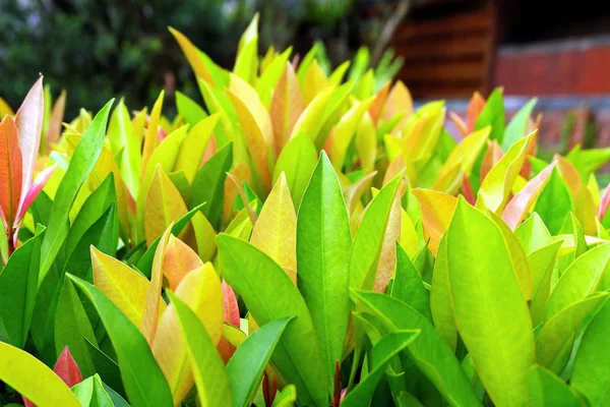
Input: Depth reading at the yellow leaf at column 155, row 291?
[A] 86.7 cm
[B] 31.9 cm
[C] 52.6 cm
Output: B
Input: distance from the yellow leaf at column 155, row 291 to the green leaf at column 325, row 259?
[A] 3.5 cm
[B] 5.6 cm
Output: B
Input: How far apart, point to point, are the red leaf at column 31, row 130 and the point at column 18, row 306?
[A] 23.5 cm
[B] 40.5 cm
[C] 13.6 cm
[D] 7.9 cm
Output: D
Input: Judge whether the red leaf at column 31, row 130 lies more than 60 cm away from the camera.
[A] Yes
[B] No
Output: B
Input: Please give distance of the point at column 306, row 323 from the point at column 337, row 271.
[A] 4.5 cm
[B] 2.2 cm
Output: B
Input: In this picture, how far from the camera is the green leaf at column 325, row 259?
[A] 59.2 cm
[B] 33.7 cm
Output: B
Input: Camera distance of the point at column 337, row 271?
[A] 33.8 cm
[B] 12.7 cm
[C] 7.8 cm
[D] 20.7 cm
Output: A
